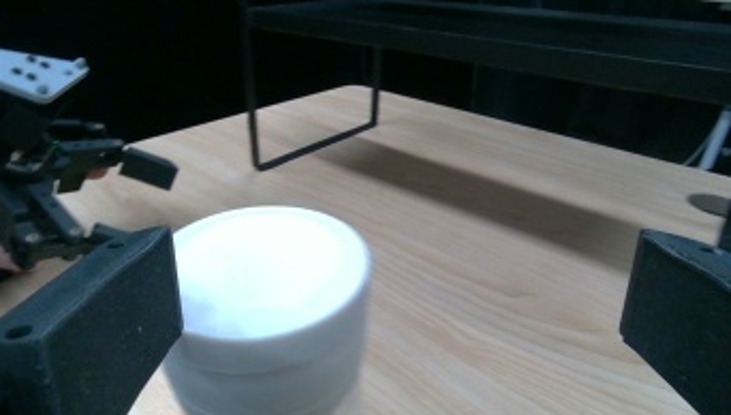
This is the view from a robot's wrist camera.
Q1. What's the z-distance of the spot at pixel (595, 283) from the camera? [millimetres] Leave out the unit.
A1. 241

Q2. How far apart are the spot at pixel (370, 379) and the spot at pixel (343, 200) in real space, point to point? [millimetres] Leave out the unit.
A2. 148

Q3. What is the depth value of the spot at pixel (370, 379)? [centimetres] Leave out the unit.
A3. 18.0

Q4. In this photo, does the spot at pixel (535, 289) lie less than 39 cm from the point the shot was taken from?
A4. Yes

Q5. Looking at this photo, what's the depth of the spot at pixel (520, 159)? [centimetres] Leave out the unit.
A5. 38.0

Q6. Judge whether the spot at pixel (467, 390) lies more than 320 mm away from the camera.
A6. No

